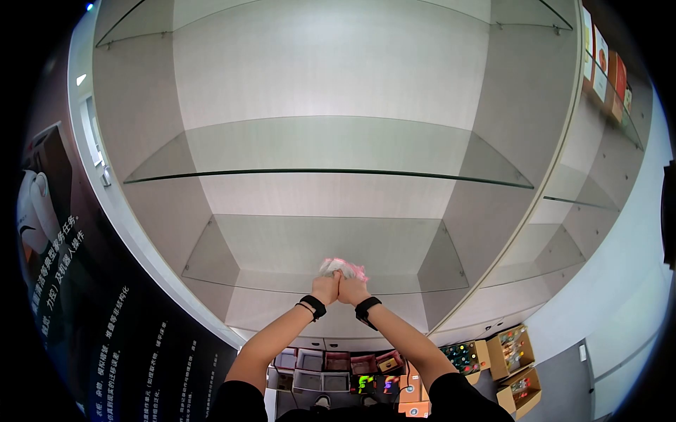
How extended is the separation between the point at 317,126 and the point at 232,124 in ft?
0.896

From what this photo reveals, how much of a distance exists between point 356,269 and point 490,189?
462mm

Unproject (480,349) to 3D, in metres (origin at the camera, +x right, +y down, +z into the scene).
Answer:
(0.923, 0.946, 1.098)

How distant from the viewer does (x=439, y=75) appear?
1.661ft

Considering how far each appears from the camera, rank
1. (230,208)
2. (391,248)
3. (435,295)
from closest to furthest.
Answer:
(230,208), (435,295), (391,248)

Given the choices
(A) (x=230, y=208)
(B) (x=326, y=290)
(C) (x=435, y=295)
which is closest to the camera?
(B) (x=326, y=290)

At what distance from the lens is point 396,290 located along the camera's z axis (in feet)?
4.162

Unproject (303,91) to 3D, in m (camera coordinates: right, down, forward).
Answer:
(-0.126, -0.342, 0.520)

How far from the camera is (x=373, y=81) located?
0.523 metres

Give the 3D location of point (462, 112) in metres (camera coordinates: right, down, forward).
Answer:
(0.357, -0.323, 0.562)

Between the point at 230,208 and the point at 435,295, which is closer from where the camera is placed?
the point at 230,208

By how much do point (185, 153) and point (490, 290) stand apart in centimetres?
170.7

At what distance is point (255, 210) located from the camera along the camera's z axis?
0.800 m

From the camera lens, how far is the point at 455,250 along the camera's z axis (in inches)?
28.35

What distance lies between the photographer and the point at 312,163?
653 mm

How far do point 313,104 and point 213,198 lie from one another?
0.551 m

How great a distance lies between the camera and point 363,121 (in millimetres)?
581

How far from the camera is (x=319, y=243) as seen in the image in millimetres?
965

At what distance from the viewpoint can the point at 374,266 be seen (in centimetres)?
110.0

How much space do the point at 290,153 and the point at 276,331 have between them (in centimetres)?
49.6

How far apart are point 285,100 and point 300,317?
0.552m

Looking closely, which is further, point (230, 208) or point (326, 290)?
point (230, 208)
